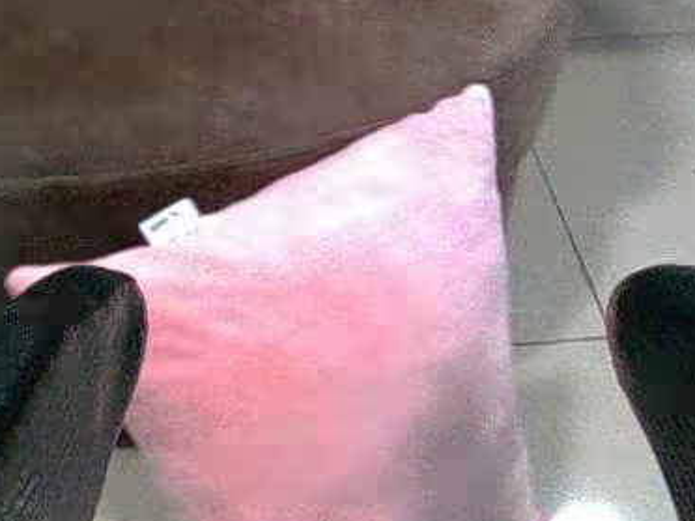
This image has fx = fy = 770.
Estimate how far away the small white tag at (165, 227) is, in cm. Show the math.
Actual span ≈ 3.3 cm
Edge pixels: (144, 239), (198, 209)
Span in pixels = √((198 − 144)² + (239 − 209)²) = 62 px
Depth = focal length × actual span ÷ span in pixels = 770 × 3.3 ÷ 62 = 41.0 cm
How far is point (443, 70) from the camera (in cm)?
49.8
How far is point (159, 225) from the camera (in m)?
0.414
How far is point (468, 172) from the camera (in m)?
0.446
